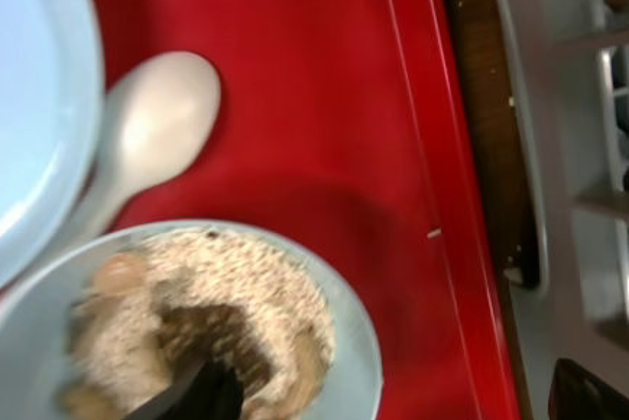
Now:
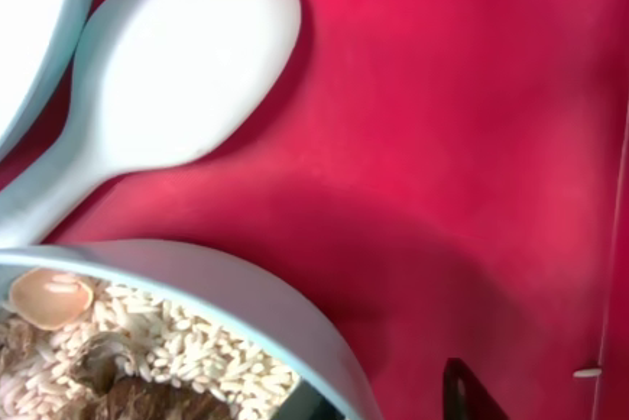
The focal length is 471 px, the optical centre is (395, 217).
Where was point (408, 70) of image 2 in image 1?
[286, 95]
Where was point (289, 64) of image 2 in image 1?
[219, 107]
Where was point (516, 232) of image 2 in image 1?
[370, 167]
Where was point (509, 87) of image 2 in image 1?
[343, 91]
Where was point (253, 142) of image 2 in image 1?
[209, 156]
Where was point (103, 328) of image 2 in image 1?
[153, 284]
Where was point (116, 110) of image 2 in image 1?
[130, 157]
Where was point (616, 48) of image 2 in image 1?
[392, 57]
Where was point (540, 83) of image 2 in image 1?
[358, 85]
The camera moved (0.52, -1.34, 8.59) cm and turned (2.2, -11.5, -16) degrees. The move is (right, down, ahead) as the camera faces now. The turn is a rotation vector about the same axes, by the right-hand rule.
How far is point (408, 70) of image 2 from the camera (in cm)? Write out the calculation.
Match in image 1: (286, 95)
Lens distortion: small
With the camera's turn undone = (286, 95) rotated by (-2.2, 11.5, 16) degrees = (416, 104)
Parallax in y = 104 - 70 = 34 px
Pixels from centre = 104 - 217 = -113 px
Depth = (focal length * move down - pixels from centre * move ahead) / parallax = (471 * (-1.34) - (-113) * 8.59) / 34 = (-631.14 - (-970.67)) / 34 = 339.53 / 34 = 10.0 cm
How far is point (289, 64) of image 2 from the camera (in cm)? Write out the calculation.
Match in image 1: (219, 107)
Lens distortion: small
With the camera's turn undone = (219, 107) rotated by (-2.2, 11.5, 16) degrees = (352, 101)
Parallax in x = 352 - 289 = 63 px
Pixels from centre = 352 - 395 = -43 px
Depth = (focal length * move right - pixels from centre * move ahead) / parallax = (471 * 0.52 - (-43) * 8.59) / 63 = (244.92 - (-369.37)) / 63 = 614.29 / 63 = 9.8 cm
